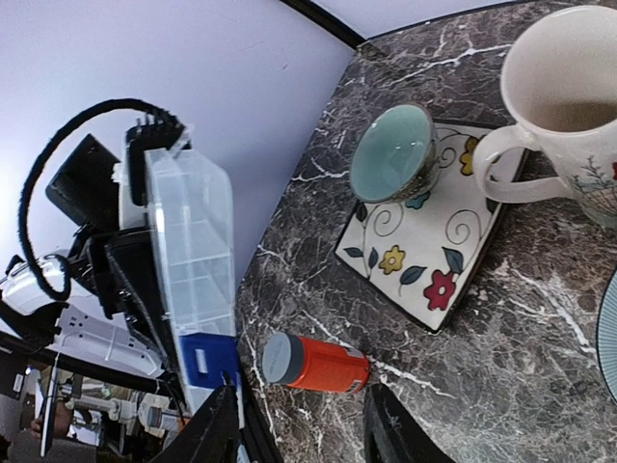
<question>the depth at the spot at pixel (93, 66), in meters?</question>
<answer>roughly 0.520 m</answer>
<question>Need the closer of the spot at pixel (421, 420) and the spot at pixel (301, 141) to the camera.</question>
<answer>the spot at pixel (421, 420)</answer>
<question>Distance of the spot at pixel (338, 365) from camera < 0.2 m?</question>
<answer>no</answer>
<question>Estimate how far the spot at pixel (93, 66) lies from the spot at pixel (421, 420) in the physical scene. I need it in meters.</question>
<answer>roughly 0.780 m</answer>
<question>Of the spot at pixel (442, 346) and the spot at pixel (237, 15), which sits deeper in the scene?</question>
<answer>the spot at pixel (237, 15)</answer>
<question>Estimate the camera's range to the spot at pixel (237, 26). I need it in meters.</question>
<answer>roughly 0.608 m</answer>
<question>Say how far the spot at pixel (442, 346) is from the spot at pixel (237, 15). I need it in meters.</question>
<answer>roughly 0.710 m</answer>
